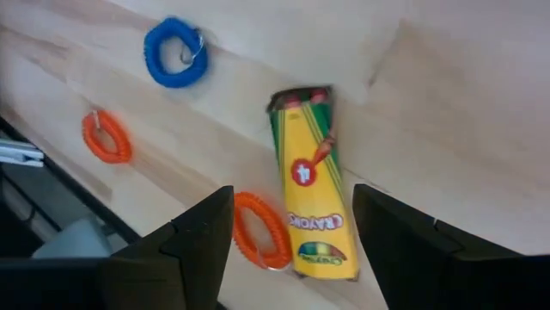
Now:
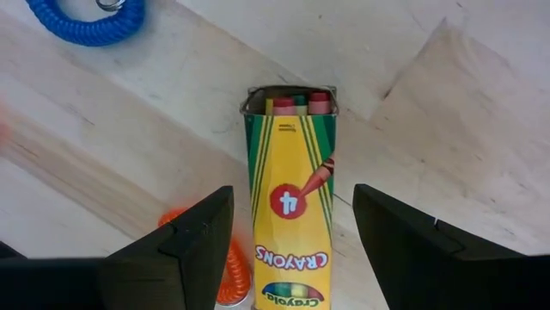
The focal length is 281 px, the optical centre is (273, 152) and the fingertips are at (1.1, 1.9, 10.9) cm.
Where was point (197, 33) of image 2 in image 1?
[238, 67]
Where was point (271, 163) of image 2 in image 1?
[287, 144]
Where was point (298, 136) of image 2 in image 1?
[303, 121]
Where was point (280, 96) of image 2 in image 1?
[290, 96]
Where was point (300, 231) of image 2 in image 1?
[315, 195]
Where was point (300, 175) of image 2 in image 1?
[308, 150]
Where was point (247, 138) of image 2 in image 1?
[272, 130]
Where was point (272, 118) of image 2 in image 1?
[284, 111]
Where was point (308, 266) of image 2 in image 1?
[328, 226]
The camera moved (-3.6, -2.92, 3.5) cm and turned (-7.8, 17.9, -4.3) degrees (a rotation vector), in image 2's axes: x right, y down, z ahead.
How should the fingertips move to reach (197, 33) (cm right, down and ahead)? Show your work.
In image 1: (238, 67)
Lens distortion: small
Without the rotation = (238, 67) rotated by (7.8, -17.9, 4.3) degrees = (146, 6)
Shift in x = 146 - 197 = -51 px
Pixels from centre = 146 - 273 = -127 px
Depth = (focal length * move right - pixels from centre * move ahead) / shift = (281 * (-3.6) - (-127) * 3.5) / (-51) = (-1011.6 - (-444.5)) / (-51) = -567.1 / (-51) = 11.1 cm
Right of the camera = (x - centre x) * depth / focal length = (197 - 273) * 11.1 / 281 = -3.0 cm
Down from the camera = (y - centre y) * depth / focal length = (33 - 152) * 11.1 / 281 = -4.7 cm
From the fingertips = (right, down, depth) - fingertips = (-3.0, -4.7, 11.1) - (1.1, 1.9, 10.9) = (-4.1, -6.6, 0.2) cm
Between the fingers? no
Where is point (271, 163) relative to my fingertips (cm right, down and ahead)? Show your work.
In image 1: (287, 144)
Lens distortion: small
Without the rotation = (287, 144) rotated by (7.8, -17.9, 4.3) degrees = (199, 102)
Shift in x = 199 - 271 = -72 px
Pixels from centre = 199 - 273 = -74 px
Depth = (focal length * move right - pixels from centre * move ahead) / shift = (281 * (-3.6) - (-74) * 3.5) / (-72) = (-1011.6 - (-259)) / (-72) = -752.6 / (-72) = 10.5 cm
Right of the camera = (x - centre x) * depth / focal length = (271 - 273) * 10.5 / 281 = -0.1 cm
Down from the camera = (y - centre y) * depth / focal length = (163 - 152) * 10.5 / 281 = 0.4 cm
From the fingertips = (right, down, depth) - fingertips = (-0.1, 0.4, 10.5) - (1.1, 1.9, 10.9) = (-1.2, -1.5, -0.4) cm
Between the fingers? maybe
